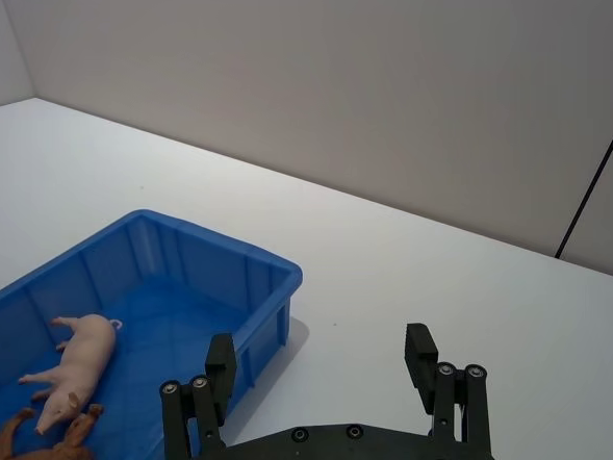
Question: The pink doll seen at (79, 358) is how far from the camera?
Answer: 29.0 cm

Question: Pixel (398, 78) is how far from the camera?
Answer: 46.1 cm

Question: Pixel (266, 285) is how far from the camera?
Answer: 33.9 cm

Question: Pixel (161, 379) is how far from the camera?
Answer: 31.2 cm

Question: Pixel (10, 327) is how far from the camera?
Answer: 29.1 cm

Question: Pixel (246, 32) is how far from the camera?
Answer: 53.0 cm

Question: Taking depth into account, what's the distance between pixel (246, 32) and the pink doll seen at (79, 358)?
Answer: 43.0 cm

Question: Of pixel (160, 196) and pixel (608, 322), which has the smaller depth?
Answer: Pixel (608, 322)

